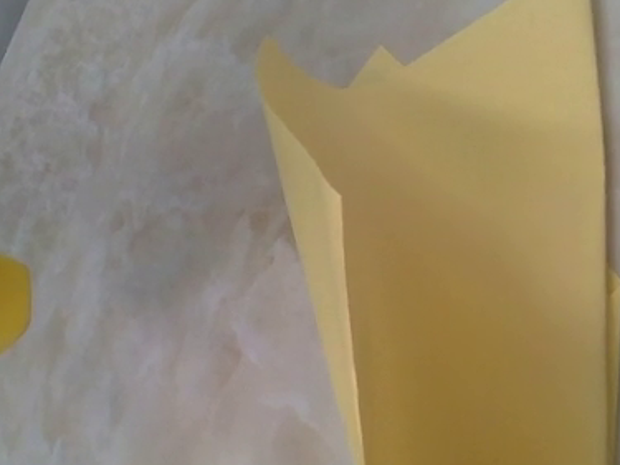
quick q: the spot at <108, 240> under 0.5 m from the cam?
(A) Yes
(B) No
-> A
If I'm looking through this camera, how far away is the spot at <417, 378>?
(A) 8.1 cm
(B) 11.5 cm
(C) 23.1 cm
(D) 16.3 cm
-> B
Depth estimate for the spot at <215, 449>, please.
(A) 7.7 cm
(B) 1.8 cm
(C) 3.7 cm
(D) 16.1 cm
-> D
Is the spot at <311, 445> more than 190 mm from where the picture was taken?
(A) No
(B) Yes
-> A
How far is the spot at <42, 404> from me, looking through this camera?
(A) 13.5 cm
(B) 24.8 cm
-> B
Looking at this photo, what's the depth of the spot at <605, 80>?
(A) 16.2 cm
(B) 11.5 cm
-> B
